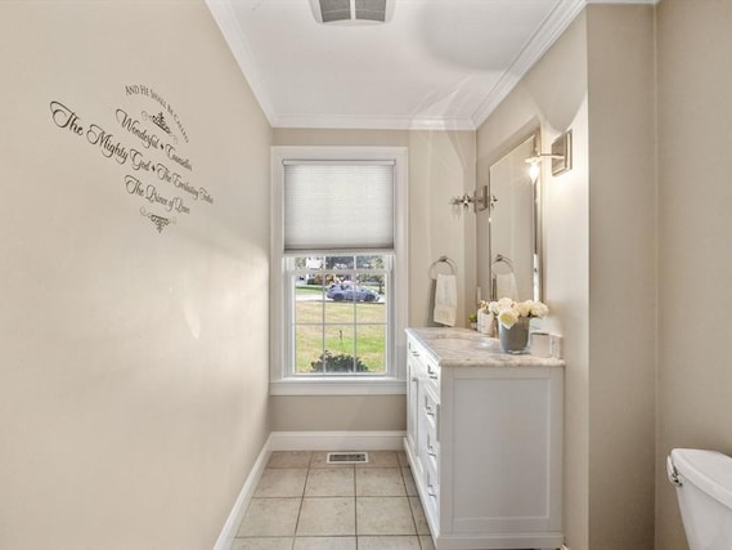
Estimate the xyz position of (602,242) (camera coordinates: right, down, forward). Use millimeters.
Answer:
(992, -135, 1701)

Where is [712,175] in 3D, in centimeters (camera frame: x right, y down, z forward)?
(122, -35, 144)

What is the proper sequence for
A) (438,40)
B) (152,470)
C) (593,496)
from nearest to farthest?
(152,470)
(593,496)
(438,40)

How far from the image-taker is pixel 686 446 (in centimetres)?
155

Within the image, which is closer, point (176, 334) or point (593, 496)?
point (176, 334)

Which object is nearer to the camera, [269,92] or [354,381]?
[269,92]

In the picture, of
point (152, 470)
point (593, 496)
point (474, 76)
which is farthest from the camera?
point (474, 76)

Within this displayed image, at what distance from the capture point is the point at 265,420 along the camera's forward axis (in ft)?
9.46

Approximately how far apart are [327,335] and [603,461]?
2.01 meters

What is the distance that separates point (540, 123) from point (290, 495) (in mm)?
2587

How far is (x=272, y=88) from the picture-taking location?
2.57 metres

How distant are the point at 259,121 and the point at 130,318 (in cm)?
194

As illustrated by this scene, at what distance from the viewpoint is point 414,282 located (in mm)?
3114

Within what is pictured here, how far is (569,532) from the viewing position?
72.9 inches

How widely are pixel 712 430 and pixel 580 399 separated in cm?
43

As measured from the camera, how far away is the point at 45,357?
2.53 feet

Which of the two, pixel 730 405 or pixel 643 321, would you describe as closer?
pixel 730 405

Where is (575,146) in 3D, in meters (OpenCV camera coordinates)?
(0.93, -0.57, 1.80)

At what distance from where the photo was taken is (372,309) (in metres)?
3.19

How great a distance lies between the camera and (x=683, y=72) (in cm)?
156

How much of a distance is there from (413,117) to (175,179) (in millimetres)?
2147

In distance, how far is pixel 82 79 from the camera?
88cm

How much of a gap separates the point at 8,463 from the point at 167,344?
25.1 inches
